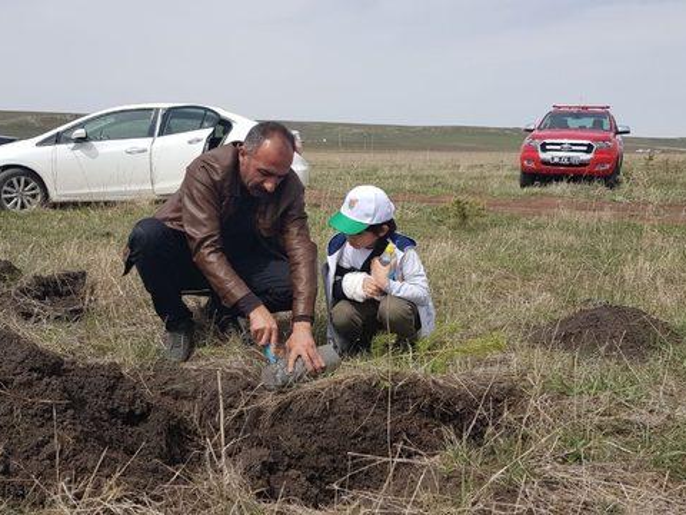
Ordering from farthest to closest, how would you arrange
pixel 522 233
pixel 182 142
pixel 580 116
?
pixel 580 116 > pixel 182 142 > pixel 522 233

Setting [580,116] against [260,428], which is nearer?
[260,428]

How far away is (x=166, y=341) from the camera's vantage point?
11.6 ft

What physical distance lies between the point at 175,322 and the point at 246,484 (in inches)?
58.2

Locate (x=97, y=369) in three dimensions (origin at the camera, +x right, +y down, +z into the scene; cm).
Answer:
(-90, 41, 273)

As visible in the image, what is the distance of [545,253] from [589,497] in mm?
4128

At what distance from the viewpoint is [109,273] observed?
4.59 meters

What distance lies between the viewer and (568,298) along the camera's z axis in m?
4.72

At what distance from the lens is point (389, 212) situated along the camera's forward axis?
331cm

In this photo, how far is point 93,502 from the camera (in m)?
2.13

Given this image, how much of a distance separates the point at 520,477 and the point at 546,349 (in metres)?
1.35

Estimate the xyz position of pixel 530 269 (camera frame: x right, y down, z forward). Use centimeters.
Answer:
(142, 9, 564)

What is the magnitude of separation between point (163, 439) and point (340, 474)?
0.59 metres

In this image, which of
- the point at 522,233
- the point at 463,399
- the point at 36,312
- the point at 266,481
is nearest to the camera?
the point at 266,481

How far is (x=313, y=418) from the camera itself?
264cm

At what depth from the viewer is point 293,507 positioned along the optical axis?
2.17m

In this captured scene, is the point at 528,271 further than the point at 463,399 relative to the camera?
Yes

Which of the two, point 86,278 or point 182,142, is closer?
point 86,278

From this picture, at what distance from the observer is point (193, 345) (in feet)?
11.9

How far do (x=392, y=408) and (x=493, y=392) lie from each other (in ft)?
1.39

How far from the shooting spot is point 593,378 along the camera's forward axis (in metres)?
3.01

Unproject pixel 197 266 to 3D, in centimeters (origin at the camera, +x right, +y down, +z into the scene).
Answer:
(-65, 4, 336)

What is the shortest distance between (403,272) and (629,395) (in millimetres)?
1101
